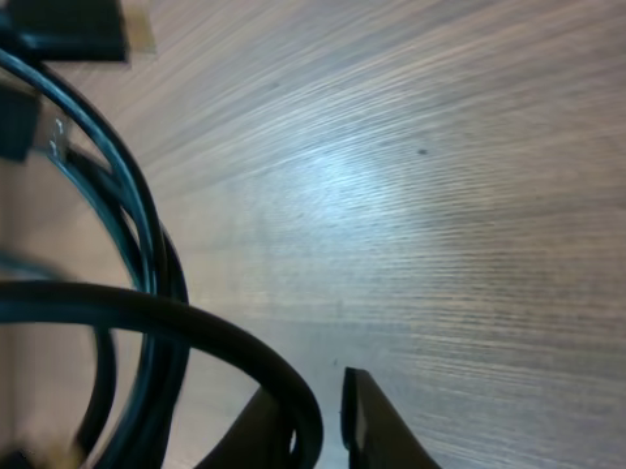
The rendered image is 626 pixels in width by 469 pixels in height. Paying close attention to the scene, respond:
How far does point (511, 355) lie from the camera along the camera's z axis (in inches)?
7.56

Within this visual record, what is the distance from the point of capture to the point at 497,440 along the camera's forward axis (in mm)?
196

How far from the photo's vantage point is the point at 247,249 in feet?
1.04

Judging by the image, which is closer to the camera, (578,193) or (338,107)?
(578,193)

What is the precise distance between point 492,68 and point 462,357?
5.54 inches

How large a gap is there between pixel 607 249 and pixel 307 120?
7.18 inches

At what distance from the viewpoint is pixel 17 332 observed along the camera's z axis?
709 millimetres

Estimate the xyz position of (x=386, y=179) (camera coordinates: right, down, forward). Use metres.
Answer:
(0.041, -0.031, 0.236)

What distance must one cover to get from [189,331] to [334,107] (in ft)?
0.70

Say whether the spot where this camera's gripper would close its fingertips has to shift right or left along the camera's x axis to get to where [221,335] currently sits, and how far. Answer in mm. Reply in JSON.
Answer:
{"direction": "left", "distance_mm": 18}

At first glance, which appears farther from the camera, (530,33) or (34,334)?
(34,334)

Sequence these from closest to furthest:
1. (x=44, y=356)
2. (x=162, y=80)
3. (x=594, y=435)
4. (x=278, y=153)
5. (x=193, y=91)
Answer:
(x=594, y=435), (x=278, y=153), (x=193, y=91), (x=162, y=80), (x=44, y=356)

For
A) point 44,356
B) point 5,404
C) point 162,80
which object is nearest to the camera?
point 162,80

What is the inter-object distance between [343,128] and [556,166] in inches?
4.74

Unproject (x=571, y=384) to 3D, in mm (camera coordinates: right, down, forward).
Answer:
(110, 64, 176)

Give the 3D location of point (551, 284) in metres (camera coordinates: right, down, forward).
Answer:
(0.104, 0.022, 0.181)

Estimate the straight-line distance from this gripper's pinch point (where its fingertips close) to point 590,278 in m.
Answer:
0.14

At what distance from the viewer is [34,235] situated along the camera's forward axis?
64.6cm

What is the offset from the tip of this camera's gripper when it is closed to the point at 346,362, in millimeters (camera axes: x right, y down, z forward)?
(18, 43, 161)

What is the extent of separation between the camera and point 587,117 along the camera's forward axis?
171mm

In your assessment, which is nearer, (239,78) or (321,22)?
(321,22)

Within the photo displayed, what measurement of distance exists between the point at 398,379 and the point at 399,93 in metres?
0.16

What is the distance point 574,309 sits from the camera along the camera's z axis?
17.5 cm

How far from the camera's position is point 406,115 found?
228 mm

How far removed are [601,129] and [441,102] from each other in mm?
74

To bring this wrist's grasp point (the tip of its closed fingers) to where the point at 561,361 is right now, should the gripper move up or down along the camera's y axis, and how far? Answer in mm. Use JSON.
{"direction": "down", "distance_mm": 20}

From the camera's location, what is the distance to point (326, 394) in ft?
0.87
